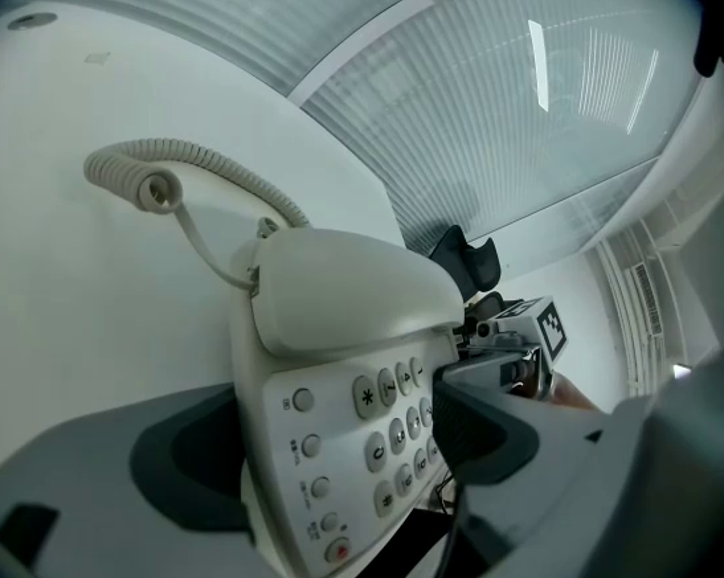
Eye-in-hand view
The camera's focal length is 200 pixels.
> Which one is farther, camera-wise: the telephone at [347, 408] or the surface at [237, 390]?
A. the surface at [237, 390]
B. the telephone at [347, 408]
B
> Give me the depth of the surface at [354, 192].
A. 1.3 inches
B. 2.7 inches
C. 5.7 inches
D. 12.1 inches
D
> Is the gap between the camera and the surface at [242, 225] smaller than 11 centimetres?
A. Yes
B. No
B
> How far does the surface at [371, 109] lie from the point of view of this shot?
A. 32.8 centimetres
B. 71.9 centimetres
A
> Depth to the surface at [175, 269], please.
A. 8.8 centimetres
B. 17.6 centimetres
A
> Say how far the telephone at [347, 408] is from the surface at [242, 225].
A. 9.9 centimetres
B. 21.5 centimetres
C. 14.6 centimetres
C
